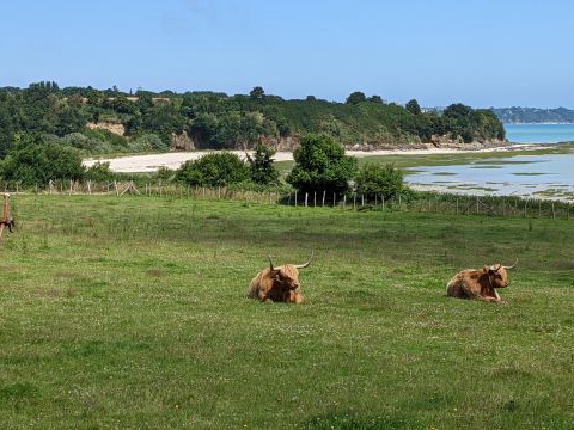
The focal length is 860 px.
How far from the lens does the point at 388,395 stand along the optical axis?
11930 mm

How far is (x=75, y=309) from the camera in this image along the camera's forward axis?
63.7 ft

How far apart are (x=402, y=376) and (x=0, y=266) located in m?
18.2

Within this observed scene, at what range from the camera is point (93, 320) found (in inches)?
701

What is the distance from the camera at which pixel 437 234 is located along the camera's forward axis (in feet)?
161

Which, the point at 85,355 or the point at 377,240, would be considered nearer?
the point at 85,355

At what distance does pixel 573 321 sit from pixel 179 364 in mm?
10072

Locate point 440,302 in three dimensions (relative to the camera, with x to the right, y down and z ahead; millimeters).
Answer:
(4074, 2331, 22774)

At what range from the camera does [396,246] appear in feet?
139

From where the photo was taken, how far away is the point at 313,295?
23652 millimetres

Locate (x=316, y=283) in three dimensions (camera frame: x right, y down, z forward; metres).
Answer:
(0.91, 2.14, 26.75)

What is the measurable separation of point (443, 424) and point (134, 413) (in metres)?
3.87

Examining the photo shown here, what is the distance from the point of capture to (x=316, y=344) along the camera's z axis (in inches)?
617

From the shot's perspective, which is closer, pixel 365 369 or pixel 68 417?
pixel 68 417

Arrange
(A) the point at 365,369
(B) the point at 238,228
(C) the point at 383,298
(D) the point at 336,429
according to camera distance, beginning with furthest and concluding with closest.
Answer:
(B) the point at 238,228
(C) the point at 383,298
(A) the point at 365,369
(D) the point at 336,429

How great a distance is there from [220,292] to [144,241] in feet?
52.0

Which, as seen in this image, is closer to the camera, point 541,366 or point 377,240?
point 541,366

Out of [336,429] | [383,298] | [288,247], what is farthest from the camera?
[288,247]

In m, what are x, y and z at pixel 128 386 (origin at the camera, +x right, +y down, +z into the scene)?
(-2.27, 2.45, 12.31)

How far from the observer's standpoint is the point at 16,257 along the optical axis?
101 ft

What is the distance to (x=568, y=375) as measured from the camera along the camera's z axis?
1355 cm

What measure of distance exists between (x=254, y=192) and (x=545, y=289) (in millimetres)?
52174

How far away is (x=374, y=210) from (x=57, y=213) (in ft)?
79.7
